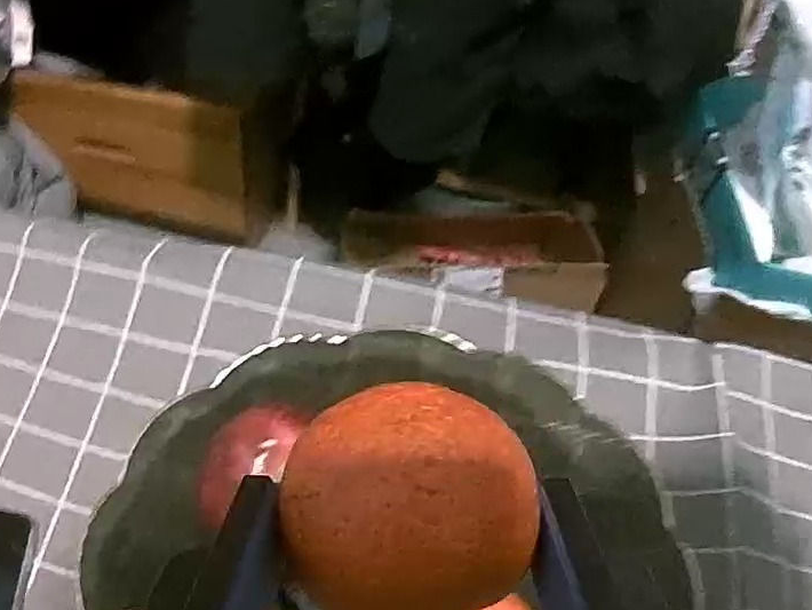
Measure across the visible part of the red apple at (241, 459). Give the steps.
Actual size ≈ 5.4 cm
Endpoints: (198, 496), (299, 411)
Apparent size = √((299 − 198)² + (496 − 411)²) = 132 px
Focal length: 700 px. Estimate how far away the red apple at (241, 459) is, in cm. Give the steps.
Depth = focal length × actual size ÷ apparent size = 700 × 5.4 ÷ 132 = 28.6 cm
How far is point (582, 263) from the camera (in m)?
0.733
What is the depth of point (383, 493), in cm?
10.0
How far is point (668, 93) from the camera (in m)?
0.575
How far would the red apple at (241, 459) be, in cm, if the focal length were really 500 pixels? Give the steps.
Depth = focal length × actual size ÷ apparent size = 500 × 5.4 ÷ 132 = 20.5 cm
